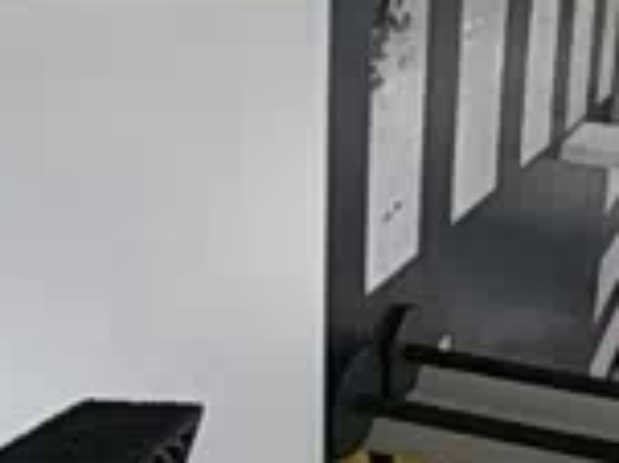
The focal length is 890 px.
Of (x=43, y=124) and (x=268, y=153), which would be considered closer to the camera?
(x=43, y=124)

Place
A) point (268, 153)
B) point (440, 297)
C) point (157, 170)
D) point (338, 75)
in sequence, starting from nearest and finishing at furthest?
point (157, 170) → point (268, 153) → point (338, 75) → point (440, 297)

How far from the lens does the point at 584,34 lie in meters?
4.970

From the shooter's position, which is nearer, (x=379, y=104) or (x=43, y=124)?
(x=43, y=124)

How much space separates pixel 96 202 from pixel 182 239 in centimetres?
7.6

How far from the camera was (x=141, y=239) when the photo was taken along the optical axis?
0.504 meters

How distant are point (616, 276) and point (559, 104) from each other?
3.673m

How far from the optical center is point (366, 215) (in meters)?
2.611

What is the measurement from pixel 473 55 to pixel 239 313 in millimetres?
2785

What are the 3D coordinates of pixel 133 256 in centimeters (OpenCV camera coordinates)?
(-8.8, 1.2, 50.0)

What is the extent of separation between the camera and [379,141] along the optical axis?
8.539 feet

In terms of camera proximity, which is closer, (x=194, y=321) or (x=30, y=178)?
(x=30, y=178)

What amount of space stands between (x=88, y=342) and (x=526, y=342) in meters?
4.544

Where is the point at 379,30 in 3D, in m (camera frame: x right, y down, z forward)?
(0.196, -0.560, 2.474)

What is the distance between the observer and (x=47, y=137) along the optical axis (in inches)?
16.99

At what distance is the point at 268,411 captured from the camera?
0.654 metres

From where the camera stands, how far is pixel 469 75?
127.01 inches

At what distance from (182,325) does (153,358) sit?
1.11 inches

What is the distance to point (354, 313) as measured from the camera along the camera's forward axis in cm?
265.4

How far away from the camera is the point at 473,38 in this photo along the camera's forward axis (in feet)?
10.461

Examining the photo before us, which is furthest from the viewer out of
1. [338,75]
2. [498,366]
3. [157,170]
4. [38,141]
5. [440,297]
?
[440,297]

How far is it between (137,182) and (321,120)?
7.81 inches

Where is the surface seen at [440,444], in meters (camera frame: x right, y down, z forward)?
(0.407, 0.654, 2.756)
